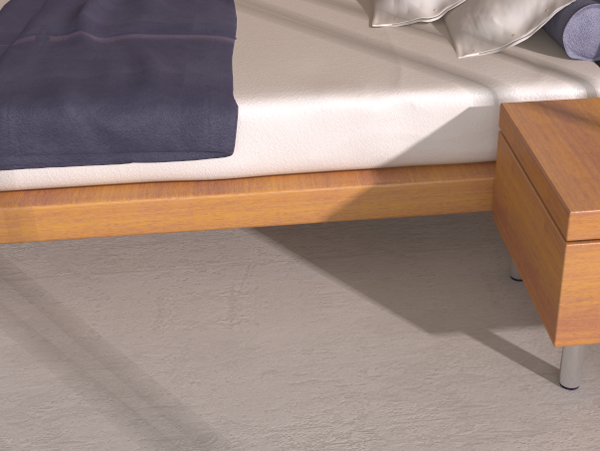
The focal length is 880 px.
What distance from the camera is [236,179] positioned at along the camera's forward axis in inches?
106

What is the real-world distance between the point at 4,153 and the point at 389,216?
113 cm

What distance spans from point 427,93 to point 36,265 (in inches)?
53.7

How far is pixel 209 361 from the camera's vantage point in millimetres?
2460

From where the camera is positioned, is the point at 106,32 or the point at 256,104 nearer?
the point at 256,104

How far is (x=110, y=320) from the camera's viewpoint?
8.68 ft

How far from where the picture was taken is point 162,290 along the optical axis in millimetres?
2763

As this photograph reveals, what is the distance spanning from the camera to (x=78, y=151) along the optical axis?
2569 millimetres

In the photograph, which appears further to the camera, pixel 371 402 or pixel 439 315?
pixel 439 315

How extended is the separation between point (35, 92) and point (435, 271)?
1.32 meters

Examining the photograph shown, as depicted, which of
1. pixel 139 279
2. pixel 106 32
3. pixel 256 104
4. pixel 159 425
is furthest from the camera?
pixel 106 32

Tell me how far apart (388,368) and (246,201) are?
658mm

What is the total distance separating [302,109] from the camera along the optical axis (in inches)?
102

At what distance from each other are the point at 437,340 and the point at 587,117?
75 cm

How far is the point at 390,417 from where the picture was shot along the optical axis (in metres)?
2.24

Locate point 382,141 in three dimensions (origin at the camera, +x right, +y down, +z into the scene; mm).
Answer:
(249, -252, 2638)

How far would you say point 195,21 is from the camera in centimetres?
314

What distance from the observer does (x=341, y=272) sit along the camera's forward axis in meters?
2.80

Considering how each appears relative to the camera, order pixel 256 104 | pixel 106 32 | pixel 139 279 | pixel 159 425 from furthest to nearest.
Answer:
pixel 106 32 > pixel 139 279 > pixel 256 104 > pixel 159 425

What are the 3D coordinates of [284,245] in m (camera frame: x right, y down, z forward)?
(-0.05, 0.06, 2.95)

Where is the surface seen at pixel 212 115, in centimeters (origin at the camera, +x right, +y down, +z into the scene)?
(-25, -31, 254)

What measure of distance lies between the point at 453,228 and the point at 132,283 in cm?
107

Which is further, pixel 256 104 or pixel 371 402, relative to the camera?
pixel 256 104
